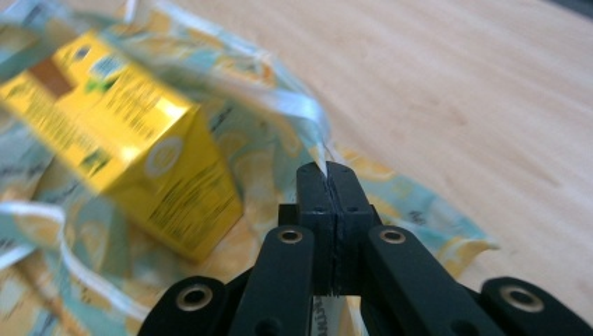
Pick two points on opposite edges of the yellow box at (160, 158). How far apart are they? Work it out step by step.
Physical size: about 11.5 cm
Edges: (37, 66), (238, 217)
Size in pixels = sqrt((238 - 37)^2 + (217 - 66)^2) = 251 px
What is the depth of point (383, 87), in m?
0.242
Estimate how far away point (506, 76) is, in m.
0.247
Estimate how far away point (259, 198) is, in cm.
18.8
